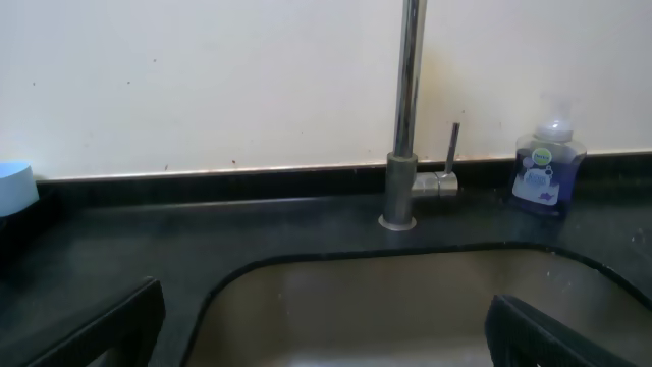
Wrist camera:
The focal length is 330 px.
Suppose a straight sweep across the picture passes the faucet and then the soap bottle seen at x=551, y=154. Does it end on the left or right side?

right

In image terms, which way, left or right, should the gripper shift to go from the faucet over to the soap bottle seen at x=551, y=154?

right

